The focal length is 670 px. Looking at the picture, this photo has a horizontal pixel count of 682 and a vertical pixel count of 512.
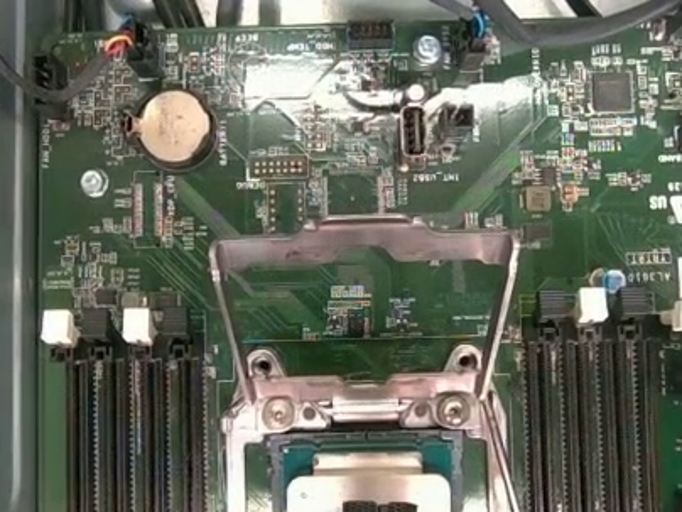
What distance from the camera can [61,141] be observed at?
189 mm

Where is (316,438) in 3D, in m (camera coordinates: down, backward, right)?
(0.048, -0.177, -0.007)

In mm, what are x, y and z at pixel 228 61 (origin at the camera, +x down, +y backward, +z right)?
(-55, -191, -32)

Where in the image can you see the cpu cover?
(363,234)

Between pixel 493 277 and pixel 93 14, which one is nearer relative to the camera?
pixel 493 277

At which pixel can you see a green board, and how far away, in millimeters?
[228,198], 188 millimeters

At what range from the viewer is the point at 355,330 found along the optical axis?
0.18 meters

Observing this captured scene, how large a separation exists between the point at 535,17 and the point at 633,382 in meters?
0.11

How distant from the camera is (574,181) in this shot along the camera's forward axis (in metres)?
0.19

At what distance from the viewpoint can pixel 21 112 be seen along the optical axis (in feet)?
0.60

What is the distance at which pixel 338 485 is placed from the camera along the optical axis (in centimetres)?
16.7

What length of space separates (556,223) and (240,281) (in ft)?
0.29

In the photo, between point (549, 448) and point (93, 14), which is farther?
point (93, 14)

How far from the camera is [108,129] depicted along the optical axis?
0.19m

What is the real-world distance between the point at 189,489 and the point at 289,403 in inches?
1.42

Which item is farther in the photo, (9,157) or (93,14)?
(93,14)

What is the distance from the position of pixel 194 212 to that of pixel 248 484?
76 mm

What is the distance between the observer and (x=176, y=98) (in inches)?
7.25

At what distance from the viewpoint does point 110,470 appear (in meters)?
0.18
